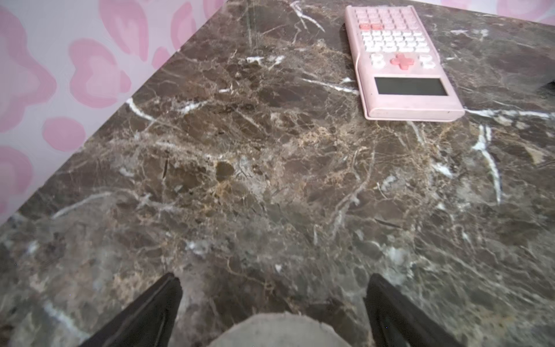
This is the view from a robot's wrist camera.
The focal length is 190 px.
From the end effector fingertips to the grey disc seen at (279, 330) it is 3.7 centimetres.
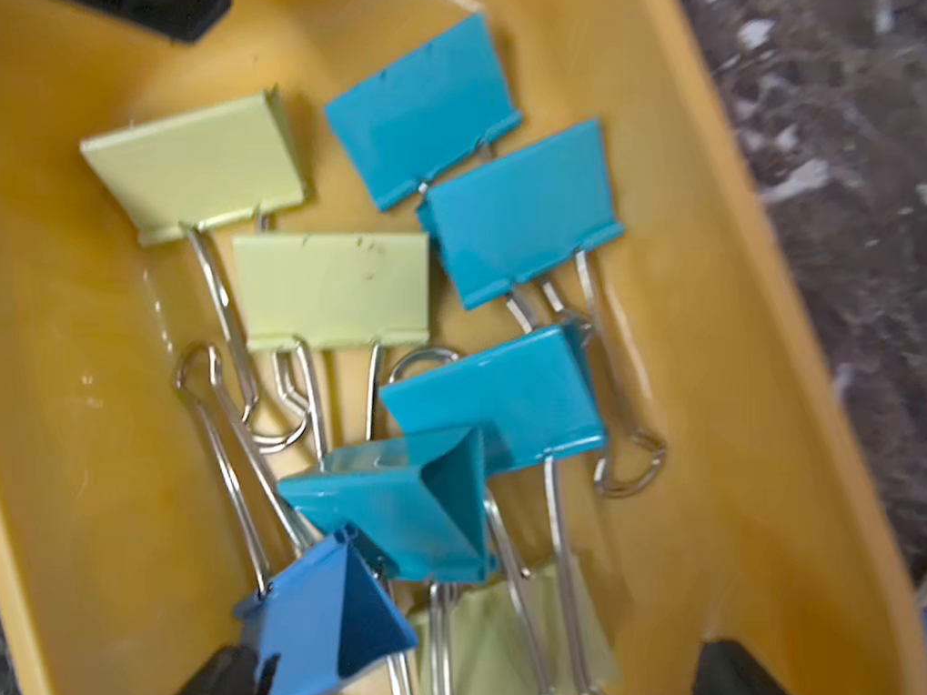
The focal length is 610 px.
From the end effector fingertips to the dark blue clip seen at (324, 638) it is 6.0 centimetres.
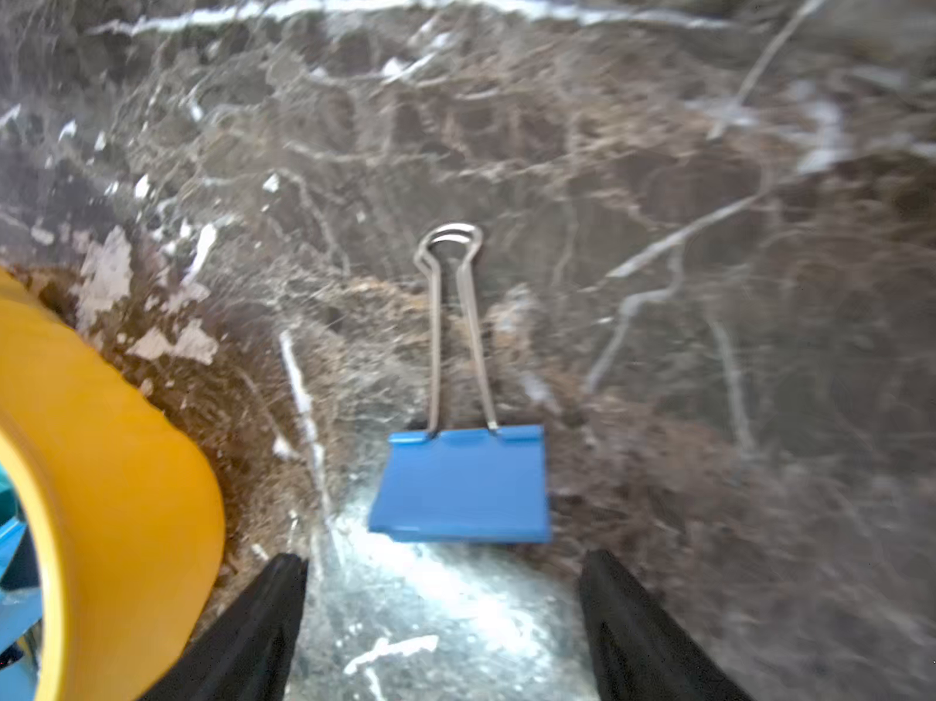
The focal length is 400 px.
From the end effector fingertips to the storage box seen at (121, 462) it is 10.3 centimetres.
